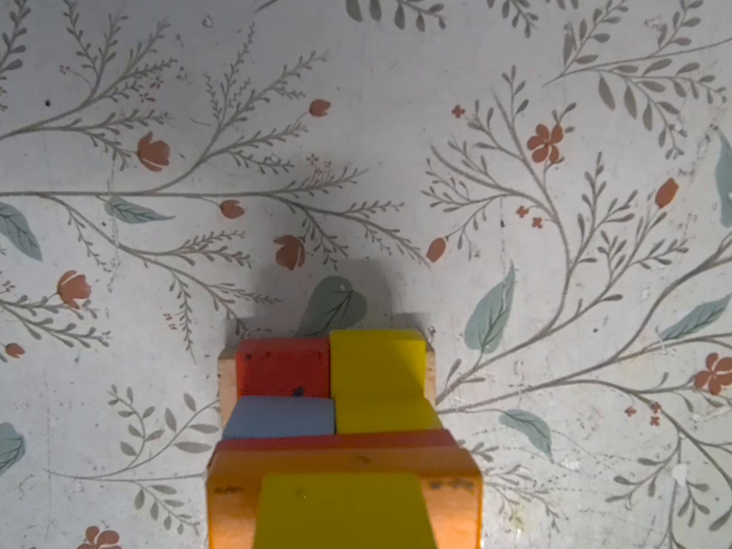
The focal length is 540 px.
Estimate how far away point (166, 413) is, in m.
0.199
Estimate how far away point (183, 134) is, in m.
0.183
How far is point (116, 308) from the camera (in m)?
0.191
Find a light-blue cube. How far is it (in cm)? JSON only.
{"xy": [279, 419], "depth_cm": 14.8}
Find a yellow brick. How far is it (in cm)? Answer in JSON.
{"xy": [381, 381], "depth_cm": 16.7}
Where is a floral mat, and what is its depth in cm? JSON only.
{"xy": [651, 239], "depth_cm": 19.5}
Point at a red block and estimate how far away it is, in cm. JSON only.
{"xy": [284, 366], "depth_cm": 16.7}
